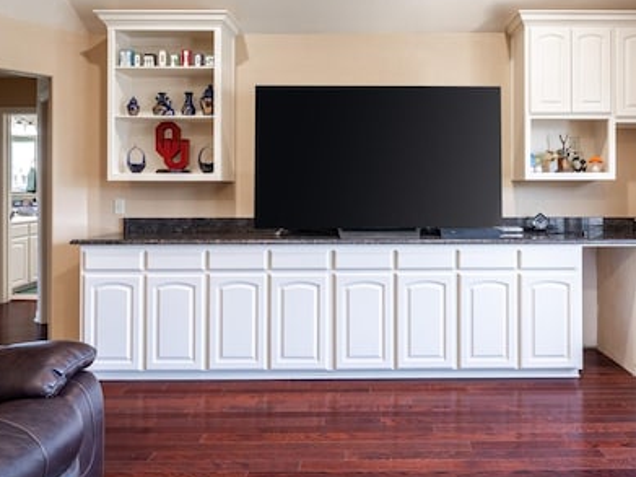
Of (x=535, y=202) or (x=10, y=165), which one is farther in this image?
(x=10, y=165)

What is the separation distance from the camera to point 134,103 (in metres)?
3.79

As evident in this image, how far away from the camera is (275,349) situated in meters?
3.35

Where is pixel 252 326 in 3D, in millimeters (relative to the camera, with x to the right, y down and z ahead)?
(-407, 563, 3354)

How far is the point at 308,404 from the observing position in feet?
9.89

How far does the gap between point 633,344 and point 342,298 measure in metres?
2.01

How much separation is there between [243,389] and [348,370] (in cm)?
68

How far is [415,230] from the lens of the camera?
3.48 meters

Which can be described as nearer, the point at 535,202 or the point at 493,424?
the point at 493,424

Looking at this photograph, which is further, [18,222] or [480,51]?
[18,222]

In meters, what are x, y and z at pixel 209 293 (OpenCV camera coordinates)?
(-0.70, 0.35, 3.38)

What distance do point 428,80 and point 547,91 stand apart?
0.91m

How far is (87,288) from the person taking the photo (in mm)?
3475

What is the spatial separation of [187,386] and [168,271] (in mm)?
756

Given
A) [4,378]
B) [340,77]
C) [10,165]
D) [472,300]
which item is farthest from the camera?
[10,165]

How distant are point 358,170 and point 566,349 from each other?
186cm

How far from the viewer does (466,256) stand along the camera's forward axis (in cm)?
317

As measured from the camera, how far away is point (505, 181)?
373 centimetres

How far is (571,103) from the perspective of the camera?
327cm

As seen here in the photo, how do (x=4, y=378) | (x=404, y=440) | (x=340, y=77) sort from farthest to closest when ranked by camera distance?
1. (x=340, y=77)
2. (x=404, y=440)
3. (x=4, y=378)

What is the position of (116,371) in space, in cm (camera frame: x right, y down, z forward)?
(-130, 86, 351)

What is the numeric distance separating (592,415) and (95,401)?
8.15 feet

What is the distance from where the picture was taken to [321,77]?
382 cm
